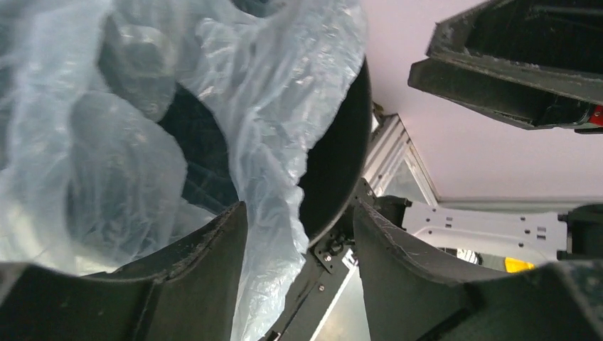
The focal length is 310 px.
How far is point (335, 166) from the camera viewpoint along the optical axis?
254 mm

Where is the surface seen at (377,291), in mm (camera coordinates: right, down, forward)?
(25, 40, 102)

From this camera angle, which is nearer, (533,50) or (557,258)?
(533,50)

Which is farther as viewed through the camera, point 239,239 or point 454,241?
point 454,241

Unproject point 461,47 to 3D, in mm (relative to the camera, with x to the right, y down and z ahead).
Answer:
(61, -48, 118)

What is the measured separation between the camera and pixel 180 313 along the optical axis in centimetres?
6.8

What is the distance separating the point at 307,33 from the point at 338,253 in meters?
0.460

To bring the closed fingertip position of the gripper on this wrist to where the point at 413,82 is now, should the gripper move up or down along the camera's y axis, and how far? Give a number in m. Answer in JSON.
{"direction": "up", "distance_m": 0.073}

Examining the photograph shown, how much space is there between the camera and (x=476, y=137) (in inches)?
26.98

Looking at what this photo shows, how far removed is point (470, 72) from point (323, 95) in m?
0.091

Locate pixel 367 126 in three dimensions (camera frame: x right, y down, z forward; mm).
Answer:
(53, -37, 247)

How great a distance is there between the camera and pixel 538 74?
0.112 meters

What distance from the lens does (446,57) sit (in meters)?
0.122

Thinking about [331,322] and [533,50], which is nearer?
[533,50]

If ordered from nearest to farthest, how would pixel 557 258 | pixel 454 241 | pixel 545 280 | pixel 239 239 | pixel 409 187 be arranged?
pixel 545 280 < pixel 239 239 < pixel 557 258 < pixel 454 241 < pixel 409 187

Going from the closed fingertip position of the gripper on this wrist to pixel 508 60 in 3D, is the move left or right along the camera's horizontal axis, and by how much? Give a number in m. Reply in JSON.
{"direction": "right", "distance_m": 0.079}

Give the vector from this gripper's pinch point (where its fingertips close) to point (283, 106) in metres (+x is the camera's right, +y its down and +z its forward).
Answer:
(-0.009, -0.054, 0.020)

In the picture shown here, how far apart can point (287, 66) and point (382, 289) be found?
0.433 ft

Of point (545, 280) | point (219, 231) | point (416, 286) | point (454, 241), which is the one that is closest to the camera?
point (545, 280)

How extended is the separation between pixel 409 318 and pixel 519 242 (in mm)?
390

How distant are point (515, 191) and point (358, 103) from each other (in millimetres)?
664

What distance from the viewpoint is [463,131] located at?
0.692 m

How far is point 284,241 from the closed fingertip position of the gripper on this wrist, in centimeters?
1.8

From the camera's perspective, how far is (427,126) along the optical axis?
735 mm

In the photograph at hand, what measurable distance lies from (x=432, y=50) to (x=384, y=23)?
57.3 cm

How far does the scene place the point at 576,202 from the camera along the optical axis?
2.153 feet

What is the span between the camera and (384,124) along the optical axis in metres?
0.745
